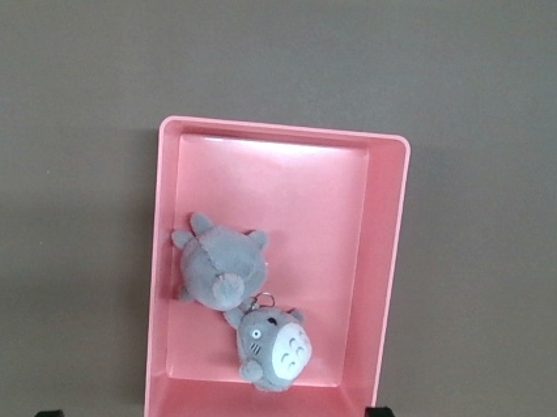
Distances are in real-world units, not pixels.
From the point at column 351, row 93 to the point at column 400, row 381 it is 359 millimetres.
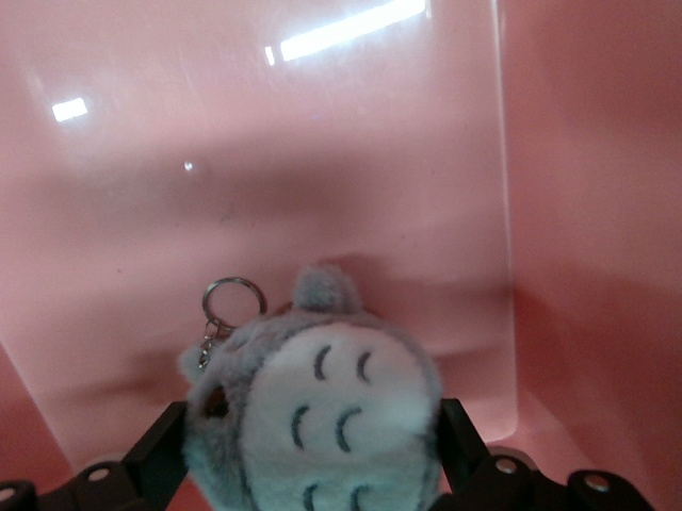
From the point at column 370, row 133 to the point at column 308, row 333 it is 72 millimetres.
